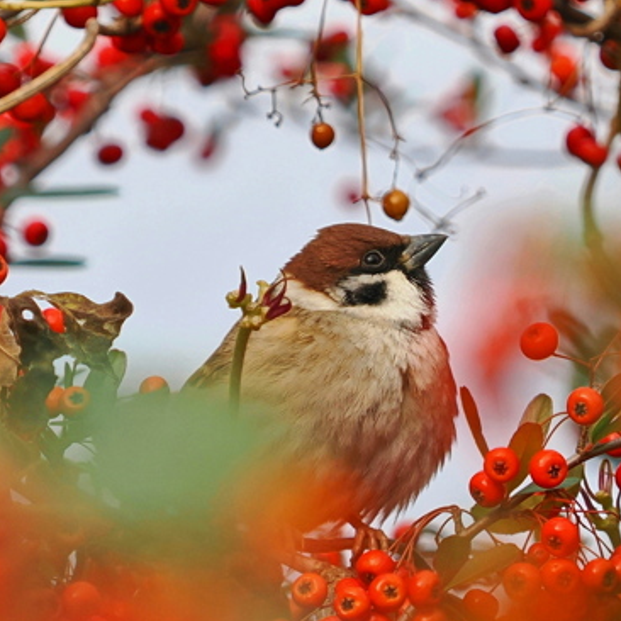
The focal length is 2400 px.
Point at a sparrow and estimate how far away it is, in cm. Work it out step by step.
Position in the image: (352, 370)
Edges: (348, 224), (355, 520)
Apparent size = sqrt((355 - 348)^2 + (520 - 224)^2) = 296 px
Actual size ≈ 9.5 cm
Distance = focal length * actual size / apparent size = 2400 * 9.5 / 296 = 77.0 cm
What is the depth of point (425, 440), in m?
0.770
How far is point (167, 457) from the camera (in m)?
0.375
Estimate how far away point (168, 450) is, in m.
0.375
